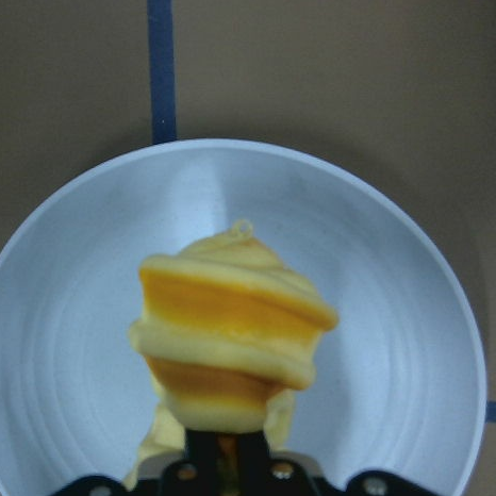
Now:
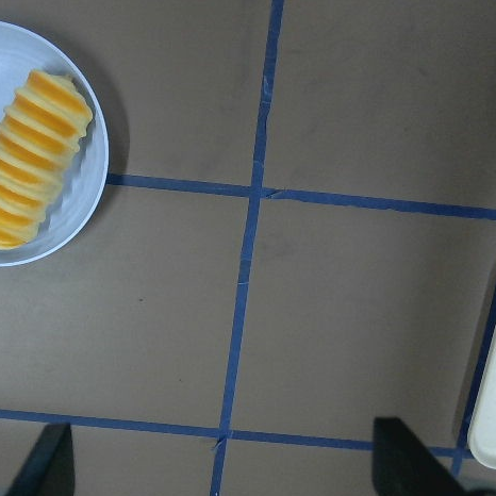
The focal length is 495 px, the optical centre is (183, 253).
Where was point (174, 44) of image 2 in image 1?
out of view
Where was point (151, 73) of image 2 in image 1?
out of view
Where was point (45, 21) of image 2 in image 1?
[290, 115]
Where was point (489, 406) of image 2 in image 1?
out of view
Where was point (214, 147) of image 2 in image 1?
out of view
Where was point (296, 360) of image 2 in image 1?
out of view
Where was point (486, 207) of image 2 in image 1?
out of view
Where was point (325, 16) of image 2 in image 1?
out of view
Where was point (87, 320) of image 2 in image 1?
out of view
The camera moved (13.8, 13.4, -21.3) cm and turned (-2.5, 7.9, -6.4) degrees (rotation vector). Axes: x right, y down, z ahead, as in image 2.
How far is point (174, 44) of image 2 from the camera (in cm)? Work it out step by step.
Match in image 1: out of view, so can't triangulate
Estimated depth ≈ 41.7 cm
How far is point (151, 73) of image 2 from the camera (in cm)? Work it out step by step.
Match in image 1: out of view, so can't triangulate
Estimated depth ≈ 42.2 cm
